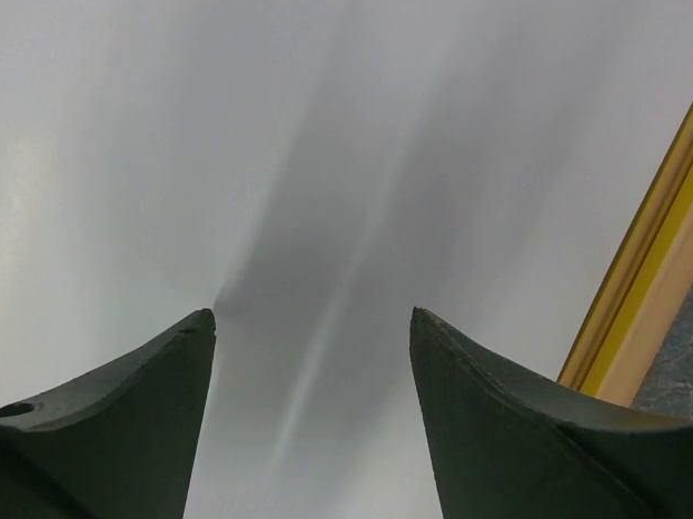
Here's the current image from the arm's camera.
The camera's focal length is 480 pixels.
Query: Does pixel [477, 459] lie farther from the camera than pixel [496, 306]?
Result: No
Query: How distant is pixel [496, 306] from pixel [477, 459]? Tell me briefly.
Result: About 9.9 centimetres apart.
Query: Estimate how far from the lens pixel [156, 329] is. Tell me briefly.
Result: Maybe 15.8 centimetres.
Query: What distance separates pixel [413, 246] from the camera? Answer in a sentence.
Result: It's roughly 17.1 centimetres from the lens.
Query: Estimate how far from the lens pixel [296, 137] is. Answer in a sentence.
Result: I'd estimate 15.6 centimetres.
